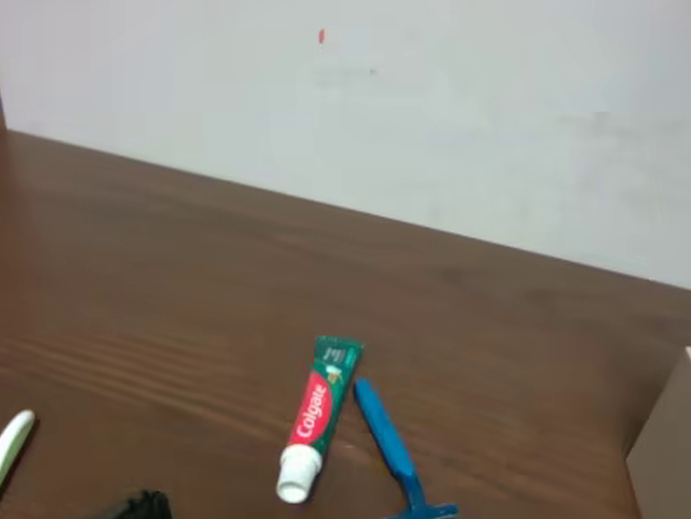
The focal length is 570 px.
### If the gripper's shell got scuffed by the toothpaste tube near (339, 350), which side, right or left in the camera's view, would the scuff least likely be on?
Right

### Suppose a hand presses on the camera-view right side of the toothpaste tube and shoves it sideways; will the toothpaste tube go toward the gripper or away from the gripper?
Away from the gripper

